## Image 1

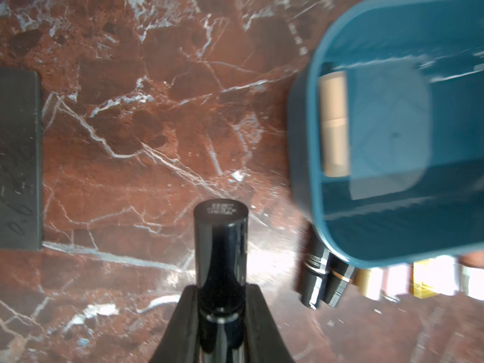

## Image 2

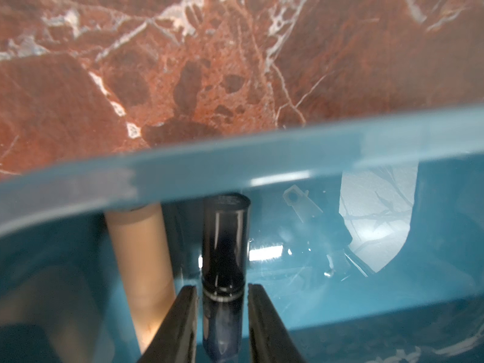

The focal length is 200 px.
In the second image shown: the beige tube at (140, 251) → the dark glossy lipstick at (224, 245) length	3cm
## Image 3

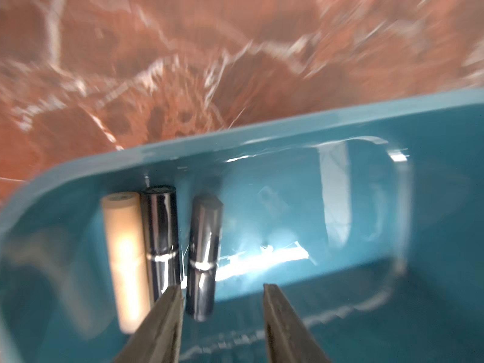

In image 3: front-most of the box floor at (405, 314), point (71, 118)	point (71, 118)
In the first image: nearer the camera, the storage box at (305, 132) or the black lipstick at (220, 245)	the black lipstick
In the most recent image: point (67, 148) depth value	12cm
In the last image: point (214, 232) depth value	13cm
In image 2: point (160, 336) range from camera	6cm
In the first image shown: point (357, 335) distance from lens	25cm
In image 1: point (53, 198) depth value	17cm
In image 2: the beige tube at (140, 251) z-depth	8cm
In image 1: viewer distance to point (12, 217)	16cm
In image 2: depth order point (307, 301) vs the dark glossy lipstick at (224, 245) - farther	point (307, 301)
